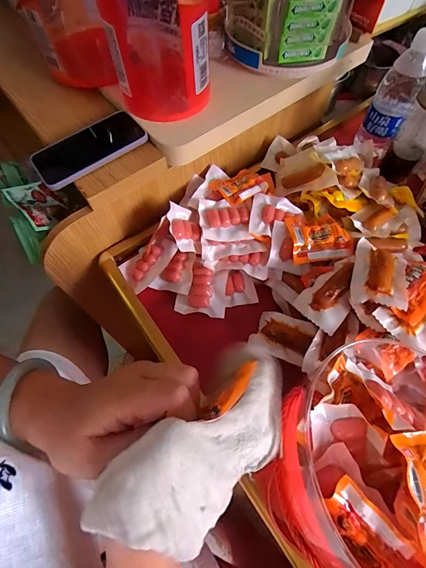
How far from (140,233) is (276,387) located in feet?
1.125

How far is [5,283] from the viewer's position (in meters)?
1.769

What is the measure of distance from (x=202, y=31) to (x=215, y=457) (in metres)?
0.445

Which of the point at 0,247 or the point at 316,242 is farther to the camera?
the point at 0,247

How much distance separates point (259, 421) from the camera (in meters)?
0.216

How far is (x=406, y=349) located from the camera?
0.361m

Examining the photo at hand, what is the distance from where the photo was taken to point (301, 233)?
0.431 m

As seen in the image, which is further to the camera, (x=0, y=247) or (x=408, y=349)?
(x=0, y=247)

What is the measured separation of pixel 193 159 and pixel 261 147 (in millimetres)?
177

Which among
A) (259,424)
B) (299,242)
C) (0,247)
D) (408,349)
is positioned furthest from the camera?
(0,247)

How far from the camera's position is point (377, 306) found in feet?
1.201

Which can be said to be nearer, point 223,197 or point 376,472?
point 376,472

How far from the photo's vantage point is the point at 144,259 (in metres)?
0.469

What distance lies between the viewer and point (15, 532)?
0.752 ft

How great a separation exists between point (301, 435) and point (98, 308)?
15.46 inches

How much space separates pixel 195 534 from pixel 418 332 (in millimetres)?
301

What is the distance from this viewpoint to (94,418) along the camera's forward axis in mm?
216

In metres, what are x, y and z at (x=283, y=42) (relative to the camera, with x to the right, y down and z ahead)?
(0.105, -0.364, 0.426)

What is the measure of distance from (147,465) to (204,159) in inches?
16.31

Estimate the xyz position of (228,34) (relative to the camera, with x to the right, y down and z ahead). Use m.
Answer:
(0.026, -0.428, 0.483)

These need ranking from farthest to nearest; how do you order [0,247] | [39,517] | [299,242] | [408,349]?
1. [0,247]
2. [299,242]
3. [408,349]
4. [39,517]

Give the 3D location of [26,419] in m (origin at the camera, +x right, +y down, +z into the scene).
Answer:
(-0.146, 0.102, 0.257)

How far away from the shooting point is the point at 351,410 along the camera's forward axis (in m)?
0.290
